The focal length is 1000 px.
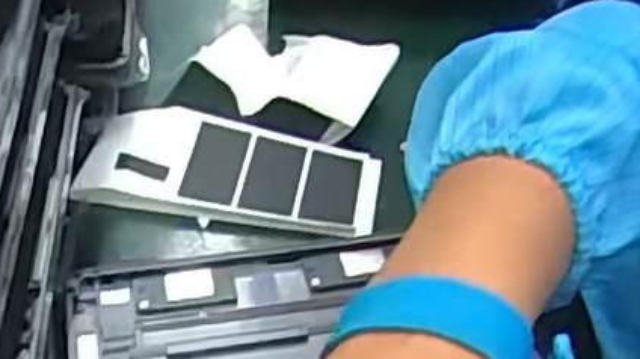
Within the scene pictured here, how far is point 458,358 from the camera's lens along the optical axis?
24.3 centimetres

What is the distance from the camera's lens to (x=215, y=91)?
476 mm

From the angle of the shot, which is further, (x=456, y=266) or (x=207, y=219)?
(x=207, y=219)

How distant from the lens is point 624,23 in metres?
0.344

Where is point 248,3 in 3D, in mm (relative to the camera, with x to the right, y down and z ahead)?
(-42, -102, 582)

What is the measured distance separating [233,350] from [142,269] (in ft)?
0.168

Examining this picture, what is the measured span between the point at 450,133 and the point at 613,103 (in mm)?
52

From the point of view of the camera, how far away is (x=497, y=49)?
13.18 inches

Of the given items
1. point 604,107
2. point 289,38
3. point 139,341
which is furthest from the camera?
point 289,38

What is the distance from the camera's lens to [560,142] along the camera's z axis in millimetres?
304

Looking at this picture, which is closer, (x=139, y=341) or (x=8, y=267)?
(x=8, y=267)

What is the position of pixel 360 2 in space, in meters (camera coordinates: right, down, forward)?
(0.021, -0.093, 0.528)

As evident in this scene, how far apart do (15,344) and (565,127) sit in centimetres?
17.3

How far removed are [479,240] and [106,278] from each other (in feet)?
0.502

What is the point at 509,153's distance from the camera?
30.5cm

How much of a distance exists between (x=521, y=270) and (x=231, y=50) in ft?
0.859

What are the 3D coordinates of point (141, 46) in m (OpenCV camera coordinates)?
(-0.079, -0.059, 0.440)

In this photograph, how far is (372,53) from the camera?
49.4cm

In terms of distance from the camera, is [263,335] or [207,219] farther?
[207,219]

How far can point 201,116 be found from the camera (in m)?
0.464

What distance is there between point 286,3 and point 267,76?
1.90 inches

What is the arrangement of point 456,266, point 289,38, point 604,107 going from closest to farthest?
point 456,266 < point 604,107 < point 289,38

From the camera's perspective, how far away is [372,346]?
9.85 inches
